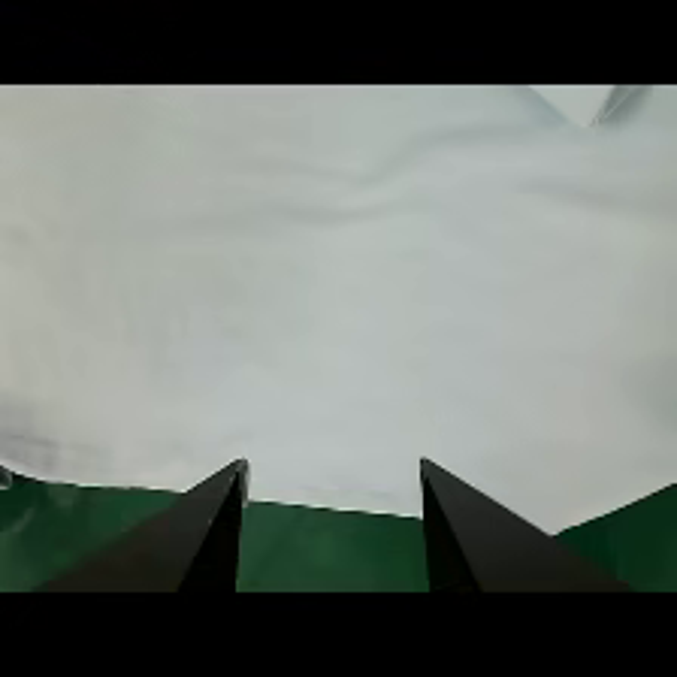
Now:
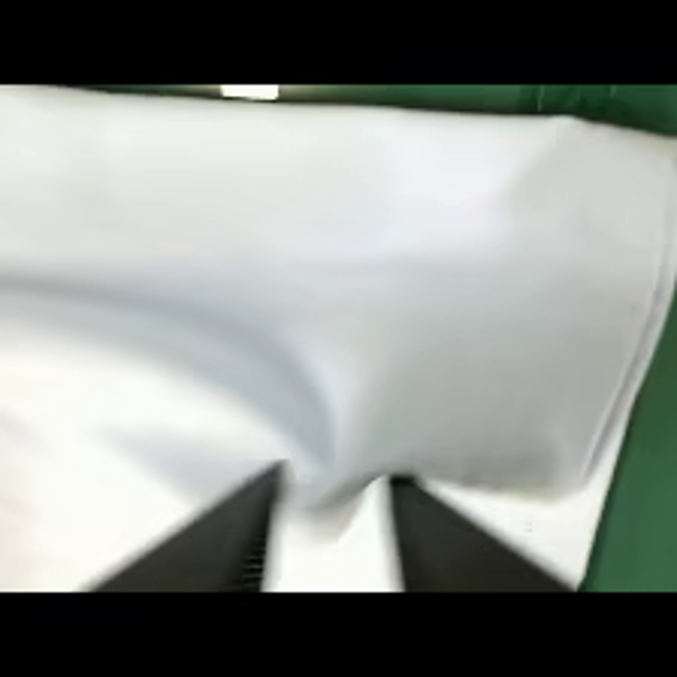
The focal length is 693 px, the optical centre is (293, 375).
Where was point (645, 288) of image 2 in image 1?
out of view
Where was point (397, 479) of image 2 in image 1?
on the gripper
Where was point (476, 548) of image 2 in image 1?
on the gripper
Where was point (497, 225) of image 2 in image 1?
out of view
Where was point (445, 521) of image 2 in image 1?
on the gripper
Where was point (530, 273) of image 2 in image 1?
out of view
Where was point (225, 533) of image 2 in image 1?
on the gripper
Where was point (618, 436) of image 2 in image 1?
out of view
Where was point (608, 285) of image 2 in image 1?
out of view
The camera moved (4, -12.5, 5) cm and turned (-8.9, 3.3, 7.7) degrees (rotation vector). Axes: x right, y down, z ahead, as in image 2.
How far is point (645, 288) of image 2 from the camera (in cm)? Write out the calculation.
Match in image 1: out of view, so can't triangulate
Depth by eye ≈ 20.1 cm
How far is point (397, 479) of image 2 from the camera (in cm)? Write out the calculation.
Match in image 1: it moves with the camera, so can't triangulate
Depth by eye ≈ 15.3 cm
